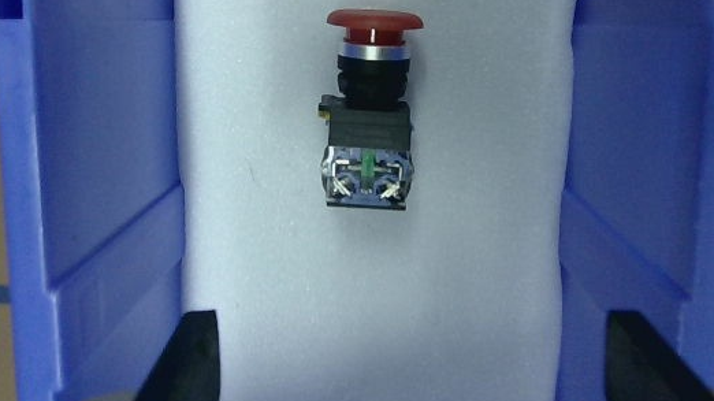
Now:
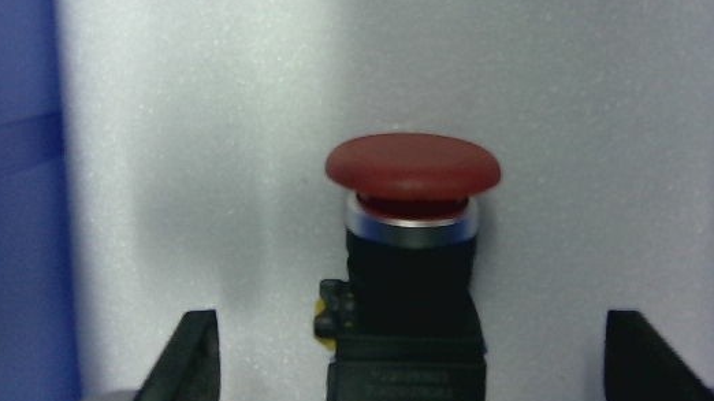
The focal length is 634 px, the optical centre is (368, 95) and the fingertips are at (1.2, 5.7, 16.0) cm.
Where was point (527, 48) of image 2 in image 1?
out of view
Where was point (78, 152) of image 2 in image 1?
[183, 17]
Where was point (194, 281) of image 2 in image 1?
[249, 97]
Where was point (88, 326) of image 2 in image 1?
[184, 123]
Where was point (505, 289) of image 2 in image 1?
[430, 107]
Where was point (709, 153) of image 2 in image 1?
[551, 30]
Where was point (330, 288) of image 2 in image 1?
[327, 98]
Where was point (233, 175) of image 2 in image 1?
[273, 34]
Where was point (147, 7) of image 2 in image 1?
out of view
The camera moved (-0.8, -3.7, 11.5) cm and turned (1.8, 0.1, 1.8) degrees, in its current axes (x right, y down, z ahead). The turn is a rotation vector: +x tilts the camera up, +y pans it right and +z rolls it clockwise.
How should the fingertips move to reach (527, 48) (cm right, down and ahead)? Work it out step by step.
In image 1: out of view, so can't triangulate
Estimated depth ≈ 15.8 cm
Right of the camera = (x - centre x) × depth / focal length = (527 - 368) × 15.8 / 634 = 4.0 cm
Down from the camera = (y - centre y) × depth / focal length = (48 - 95) × 15.8 / 634 = -1.2 cm
Offset = (right, down, depth) - fingertips = (4.0, -1.2, 15.8) - (1.2, 5.7, 16.0) = (2.8, -6.9, -0.2) cm
Would closing now pinch that exact spot? no
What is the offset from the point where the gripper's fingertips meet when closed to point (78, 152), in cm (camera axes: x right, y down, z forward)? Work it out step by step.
In image 1: (183, 17)
Lens distortion: small
Corrected for the turn = (183, 17) rotated by (-1.8, -0.1, -1.8) degrees = (180, 43)
Disparity in y = 43 - 152 = -109 px
Pixels from centre = 43 - 95 = -52 px
Depth = (focal length × move down - pixels from centre × move ahead) / disparity = (634 × (-3.7) - (-52) × 11.5) / (-109) = (-2345.8 - (-598)) / (-109) = -1747.8 / (-109) = 16.0 cm
Right of the camera = (x - centre x) × depth / focal length = (78 - 368) × 16.0 / 634 = -7.3 cm
Down from the camera = (y - centre y) × depth / focal length = (152 - 95) × 16.0 / 634 = 1.4 cm
Offset = (right, down, depth) - fingertips = (-7.3, 1.4, 16.0) - (1.2, 5.7, 16.0) = (-8.5, -4.3, 0.0) cm
Would closing now pinch that exact spot? no
